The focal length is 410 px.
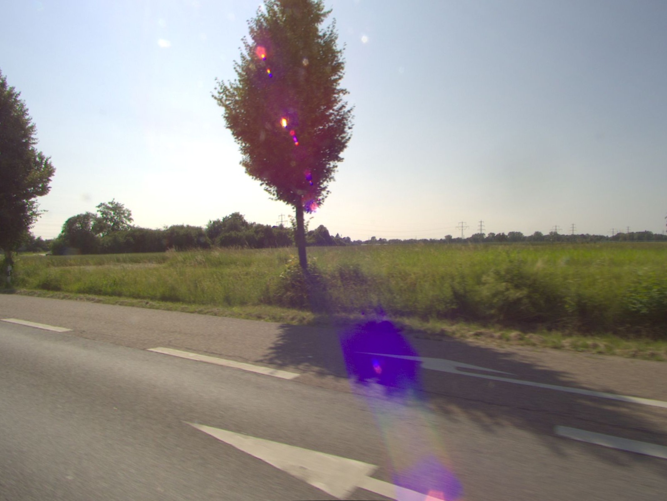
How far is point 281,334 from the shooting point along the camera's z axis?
26.7ft

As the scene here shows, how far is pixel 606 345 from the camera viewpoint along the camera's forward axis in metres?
6.95

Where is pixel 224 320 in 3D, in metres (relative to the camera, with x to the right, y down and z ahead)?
(-2.63, 1.63, 9.87)

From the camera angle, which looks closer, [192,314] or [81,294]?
[192,314]

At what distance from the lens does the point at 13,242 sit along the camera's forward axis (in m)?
23.8

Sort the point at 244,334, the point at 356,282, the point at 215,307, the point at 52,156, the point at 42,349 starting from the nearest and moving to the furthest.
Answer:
the point at 42,349
the point at 244,334
the point at 356,282
the point at 215,307
the point at 52,156

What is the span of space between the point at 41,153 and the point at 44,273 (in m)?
8.52

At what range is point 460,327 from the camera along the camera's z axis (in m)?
9.07

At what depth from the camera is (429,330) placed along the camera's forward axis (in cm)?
859

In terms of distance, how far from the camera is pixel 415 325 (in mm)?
9079

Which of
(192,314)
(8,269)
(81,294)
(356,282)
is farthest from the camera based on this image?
(8,269)

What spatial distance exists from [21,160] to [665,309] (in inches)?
1127

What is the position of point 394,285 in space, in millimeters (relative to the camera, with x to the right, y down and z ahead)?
(1681, 931, 11259)

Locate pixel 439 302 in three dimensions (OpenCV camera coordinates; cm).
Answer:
(268, 126, 1034)

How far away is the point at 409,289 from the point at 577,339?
4.30 m

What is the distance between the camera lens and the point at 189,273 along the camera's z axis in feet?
51.8

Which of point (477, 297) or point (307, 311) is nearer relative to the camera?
point (477, 297)

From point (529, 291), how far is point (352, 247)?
1324 centimetres

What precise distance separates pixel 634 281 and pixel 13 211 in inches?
1115

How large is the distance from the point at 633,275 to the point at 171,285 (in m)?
14.3

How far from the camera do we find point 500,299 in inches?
367

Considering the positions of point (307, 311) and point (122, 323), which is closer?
point (122, 323)

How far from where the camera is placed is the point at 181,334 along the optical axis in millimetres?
8146
